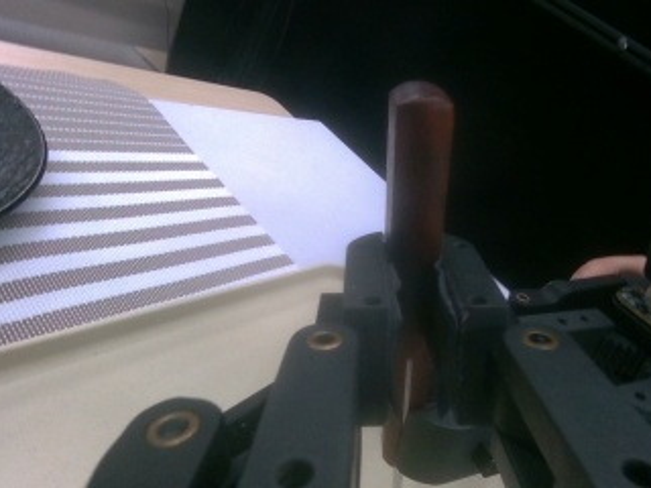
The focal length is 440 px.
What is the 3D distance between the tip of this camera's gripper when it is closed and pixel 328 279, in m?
0.210

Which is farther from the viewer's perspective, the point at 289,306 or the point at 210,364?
the point at 289,306

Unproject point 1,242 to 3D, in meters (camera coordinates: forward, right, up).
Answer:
(0.227, -0.156, 0.000)

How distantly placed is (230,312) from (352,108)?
0.886 metres

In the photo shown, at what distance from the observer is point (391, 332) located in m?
0.077

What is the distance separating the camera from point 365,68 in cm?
102.4

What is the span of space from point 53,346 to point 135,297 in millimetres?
53

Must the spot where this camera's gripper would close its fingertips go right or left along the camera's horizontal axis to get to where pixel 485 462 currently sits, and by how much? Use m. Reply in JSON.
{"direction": "right", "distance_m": 0.022}

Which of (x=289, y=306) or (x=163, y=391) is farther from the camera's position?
(x=289, y=306)

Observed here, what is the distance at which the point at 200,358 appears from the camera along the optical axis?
8.83 inches

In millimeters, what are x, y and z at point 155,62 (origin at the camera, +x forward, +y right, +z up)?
(1569, -580, 627)

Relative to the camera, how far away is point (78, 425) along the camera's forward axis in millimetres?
177

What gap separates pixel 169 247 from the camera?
28.0 centimetres

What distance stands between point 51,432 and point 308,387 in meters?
0.156

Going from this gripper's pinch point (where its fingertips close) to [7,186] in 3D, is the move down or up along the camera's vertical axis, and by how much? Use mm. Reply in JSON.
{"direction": "up", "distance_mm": 36}

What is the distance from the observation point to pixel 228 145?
422mm

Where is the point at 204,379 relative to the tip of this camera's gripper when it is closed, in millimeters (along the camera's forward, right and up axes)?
(105, -77, -57)

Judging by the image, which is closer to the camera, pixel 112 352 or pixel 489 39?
pixel 112 352

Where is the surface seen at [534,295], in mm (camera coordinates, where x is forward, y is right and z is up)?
(163, 80, -20)

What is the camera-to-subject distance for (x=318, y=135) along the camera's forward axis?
56.0 cm

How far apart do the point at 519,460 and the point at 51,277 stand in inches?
8.99

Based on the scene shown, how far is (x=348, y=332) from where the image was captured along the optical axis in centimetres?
7.3

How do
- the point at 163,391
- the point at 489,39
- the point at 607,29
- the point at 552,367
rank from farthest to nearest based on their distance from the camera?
the point at 489,39 > the point at 607,29 > the point at 163,391 > the point at 552,367

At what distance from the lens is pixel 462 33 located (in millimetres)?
883

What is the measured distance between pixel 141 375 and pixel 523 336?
0.183m

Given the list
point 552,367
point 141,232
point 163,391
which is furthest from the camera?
point 141,232
